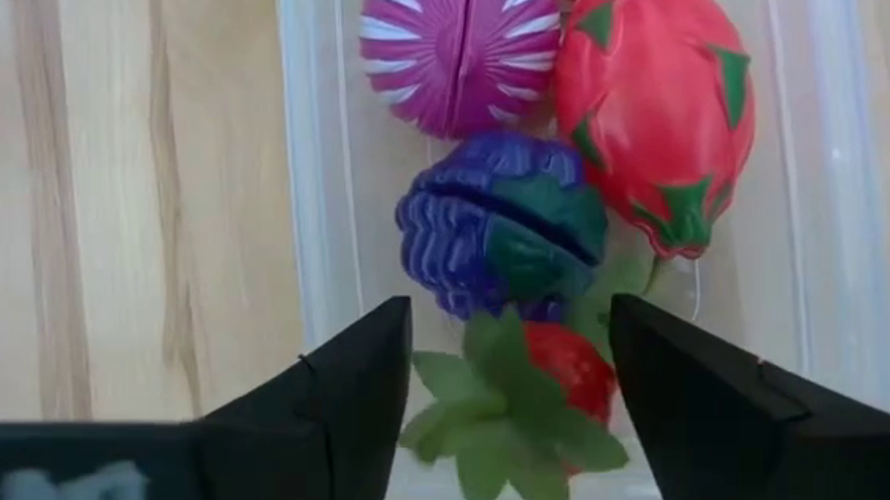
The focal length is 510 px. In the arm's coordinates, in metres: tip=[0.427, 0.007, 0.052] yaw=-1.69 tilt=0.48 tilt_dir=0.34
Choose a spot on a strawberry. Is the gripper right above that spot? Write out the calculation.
Strawberry: at (562, 376)
Spot straight below the gripper: (510, 315)
Offset right in the image ≈ 0.011 m
Offset up in the image ≈ -0.011 m
Image right, in the arm's axes = (cos(yaw), sin(yaw)) = (cos(-1.69), sin(-1.69)) = (-0.119, -0.993)
Image up, in the arm's axes = (-sin(yaw), cos(yaw)) = (0.993, -0.119)
Move = offset right · image right + offset up · image up = 0.011 · (-0.119, -0.993) + (-0.011) · (0.993, -0.119) = (-0.012, -0.010) m
Target = tip + move = (0.427, 0.007) + (-0.012, -0.010) = (0.415, -0.003) m
Length of the move = √((-0.012)² + (-0.010)²) = 0.016 m
Lined up (within 0.02 m)? 0.016 < 0.02, so yes
